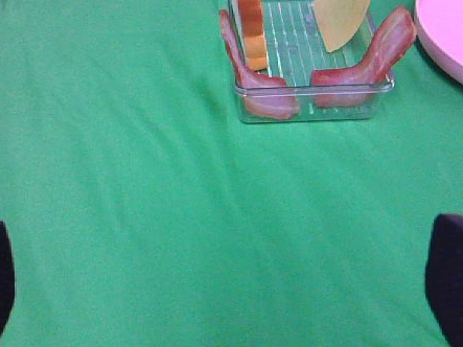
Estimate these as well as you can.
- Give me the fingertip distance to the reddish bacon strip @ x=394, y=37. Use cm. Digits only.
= 35.5
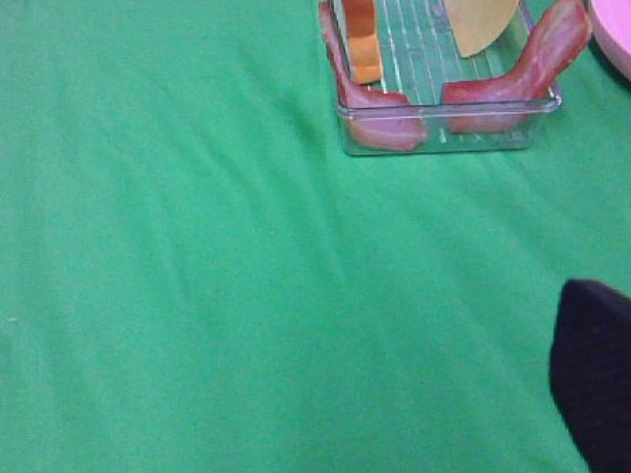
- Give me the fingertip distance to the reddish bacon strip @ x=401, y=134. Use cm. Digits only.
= 33.6
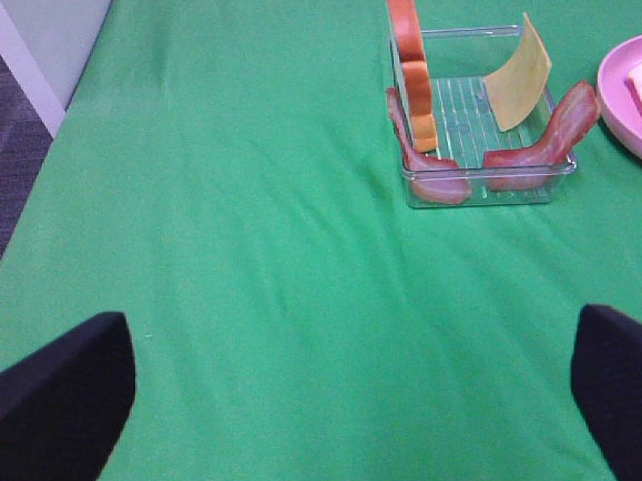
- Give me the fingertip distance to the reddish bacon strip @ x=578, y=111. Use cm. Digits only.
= 35.9
